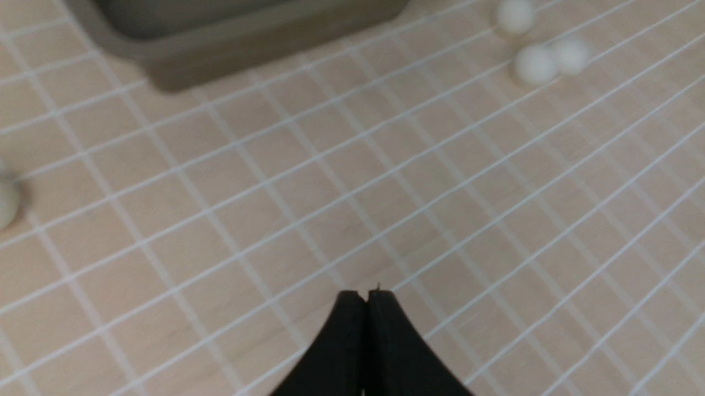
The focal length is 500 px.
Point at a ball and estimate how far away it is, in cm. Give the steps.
Pixel: (515, 21)
Opposite edges: (497, 17), (534, 17)
Size in the image = 534 - 497 = 37 px
Actual size: about 3.5 cm
Depth = focal length * actual size / size in the image = 500 * 3.5 / 37 = 47.3 cm
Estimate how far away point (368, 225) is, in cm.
37.0
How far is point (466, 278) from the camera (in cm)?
36.9
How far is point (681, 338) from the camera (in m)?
0.391
